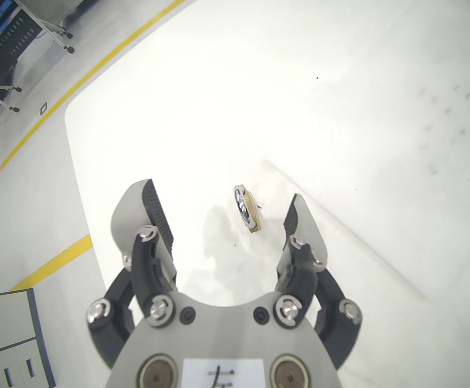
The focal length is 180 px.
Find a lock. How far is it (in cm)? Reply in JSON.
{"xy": [247, 214], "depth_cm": 16.6}
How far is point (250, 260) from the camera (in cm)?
18.1
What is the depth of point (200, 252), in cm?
19.7
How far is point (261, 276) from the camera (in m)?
0.176
